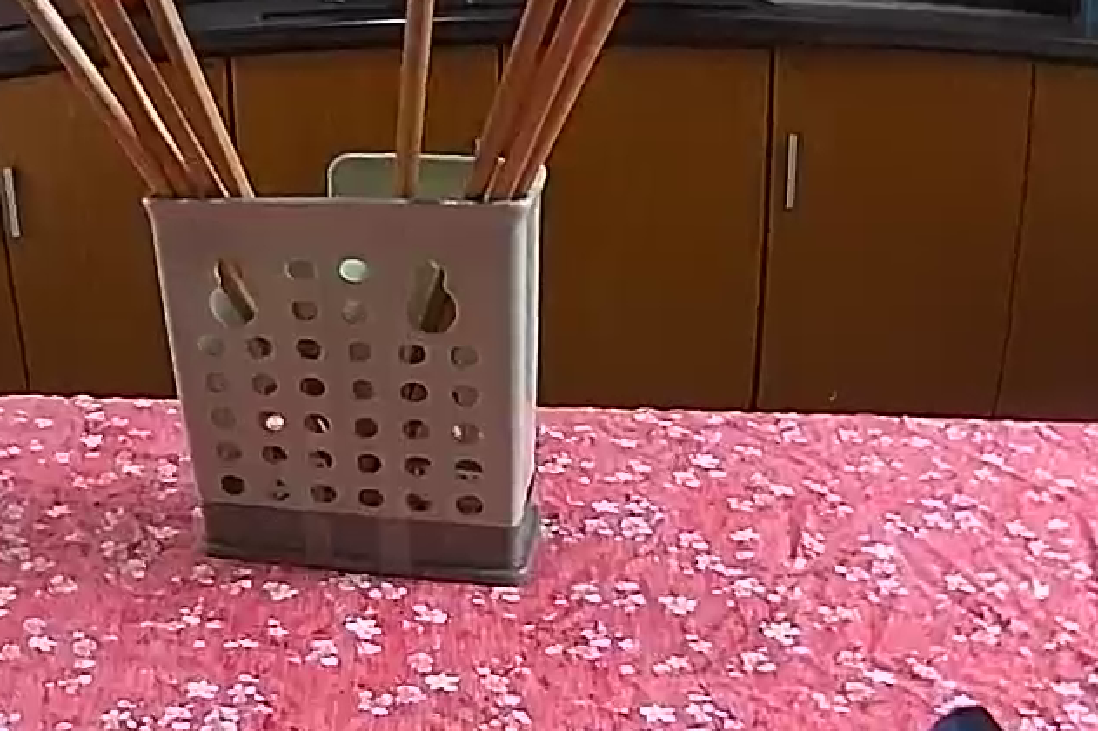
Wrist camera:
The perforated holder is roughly 0.127 m across.
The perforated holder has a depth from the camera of 0.349 m.
